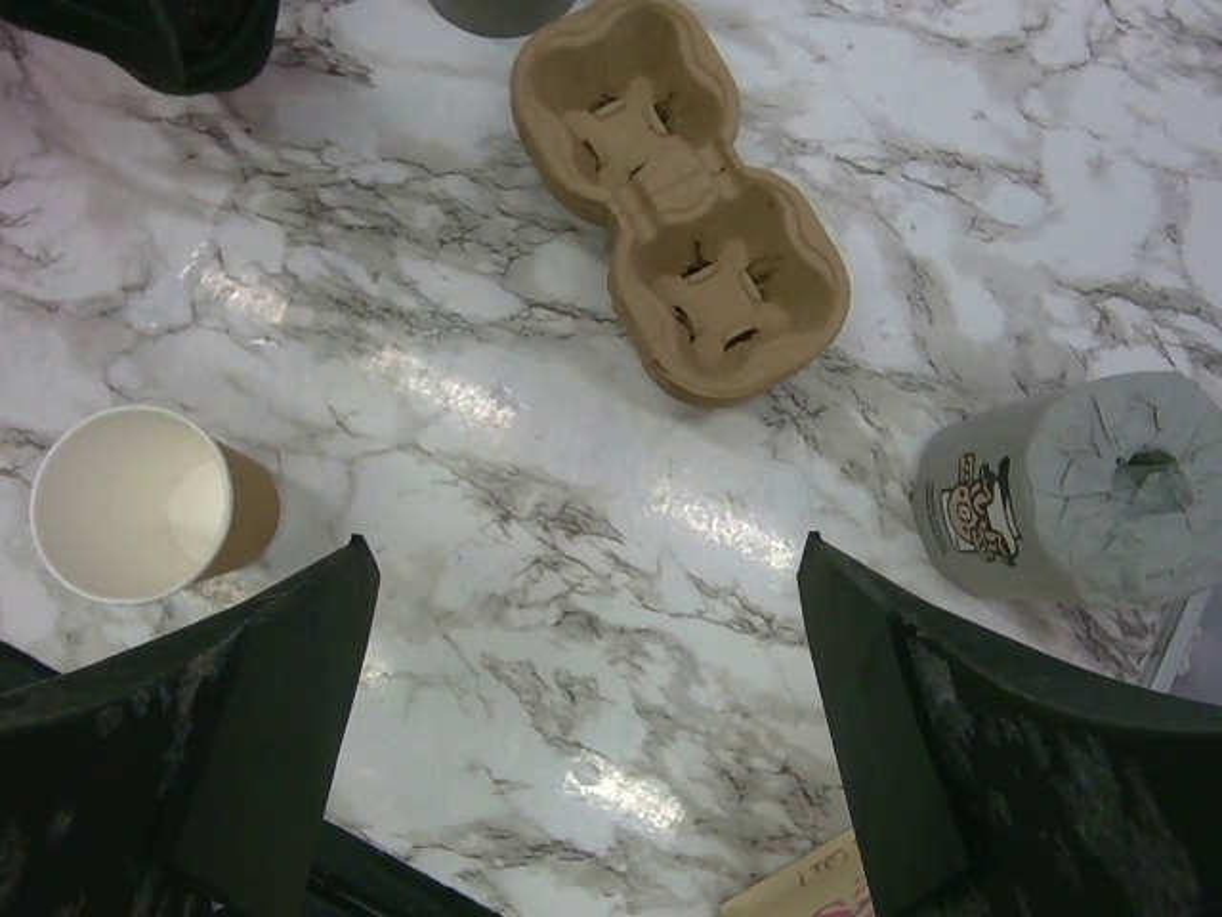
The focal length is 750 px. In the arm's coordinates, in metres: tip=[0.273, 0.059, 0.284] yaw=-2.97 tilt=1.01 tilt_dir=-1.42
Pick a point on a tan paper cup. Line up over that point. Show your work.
Tan paper cup: at (146, 507)
Spot straight below the gripper: (595, 564)
Error right in the picture ≈ -0.249 m
Error up in the picture ≈ 0.034 m
Picture right, in the arm's axes = (cos(yaw), sin(yaw)) = (cos(-2.97), sin(-2.97)) = (-0.985, -0.171)
Picture up, in the arm's axes = (-sin(yaw), cos(yaw)) = (0.171, -0.985)
Move = error right * picture right + error up * picture up = -0.249 * (-0.985, -0.171) + 0.034 * (0.171, -0.985) = (0.251, 0.009) m
Goal = tip + move = (0.273, 0.059) + (0.251, 0.009) = (0.524, 0.068) m
Length of the move = sqrt(0.251^2 + 0.009^2) = 0.251 m
Already lined up (within 0.02 m)? 0.251 >= 0.02, so no
